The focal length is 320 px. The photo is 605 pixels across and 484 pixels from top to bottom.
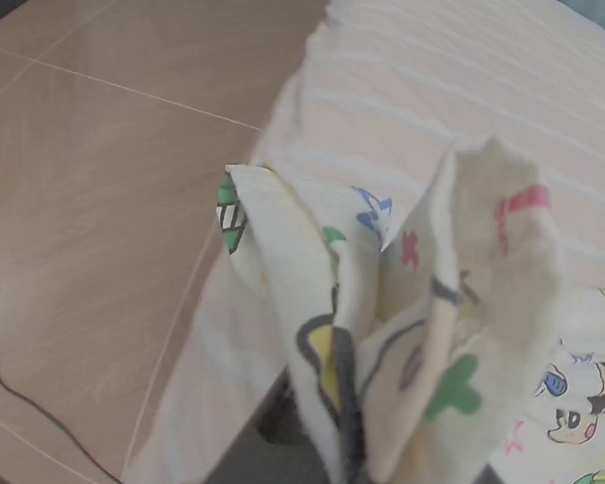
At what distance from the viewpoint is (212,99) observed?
0.79 metres

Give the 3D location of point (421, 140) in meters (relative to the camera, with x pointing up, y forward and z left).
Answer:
(0.084, 0.248, -0.101)

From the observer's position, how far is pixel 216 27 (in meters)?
0.94

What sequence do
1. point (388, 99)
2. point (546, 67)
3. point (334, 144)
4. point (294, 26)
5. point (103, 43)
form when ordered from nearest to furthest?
point (334, 144)
point (388, 99)
point (546, 67)
point (103, 43)
point (294, 26)

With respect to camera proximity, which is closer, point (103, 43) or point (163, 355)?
point (163, 355)

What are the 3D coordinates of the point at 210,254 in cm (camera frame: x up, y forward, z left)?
(-2.7, 62.4, 17.8)

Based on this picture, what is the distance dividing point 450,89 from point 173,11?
45.65 inches

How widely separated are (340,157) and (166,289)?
47.3cm

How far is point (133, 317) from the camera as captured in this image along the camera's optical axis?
0.55 metres

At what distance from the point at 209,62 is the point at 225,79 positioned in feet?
0.34

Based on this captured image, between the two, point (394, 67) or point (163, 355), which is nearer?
point (394, 67)

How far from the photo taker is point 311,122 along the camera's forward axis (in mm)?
252

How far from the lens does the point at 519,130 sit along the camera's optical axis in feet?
0.91

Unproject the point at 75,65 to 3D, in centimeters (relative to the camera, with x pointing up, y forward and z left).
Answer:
(47.7, 76.1, 71.0)

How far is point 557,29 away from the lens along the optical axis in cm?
49.1

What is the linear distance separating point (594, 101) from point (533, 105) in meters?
0.21

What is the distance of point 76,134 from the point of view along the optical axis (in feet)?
2.20

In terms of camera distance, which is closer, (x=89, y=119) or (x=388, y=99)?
(x=388, y=99)

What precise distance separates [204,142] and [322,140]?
56.7 cm

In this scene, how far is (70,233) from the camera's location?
584mm

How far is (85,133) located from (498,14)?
3.187ft

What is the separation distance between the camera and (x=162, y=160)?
686 millimetres

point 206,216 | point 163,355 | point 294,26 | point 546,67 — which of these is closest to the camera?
point 546,67
